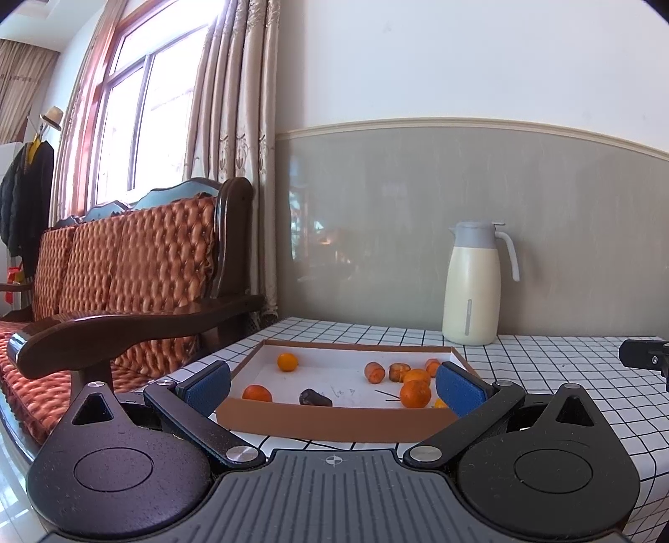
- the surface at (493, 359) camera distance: 553 mm.
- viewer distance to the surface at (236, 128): 858 mm.
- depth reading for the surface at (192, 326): 604 mm.
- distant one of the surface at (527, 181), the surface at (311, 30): The surface at (311, 30).
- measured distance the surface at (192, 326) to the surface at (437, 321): 603 mm.
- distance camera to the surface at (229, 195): 779 mm.
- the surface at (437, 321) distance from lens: 799 mm.
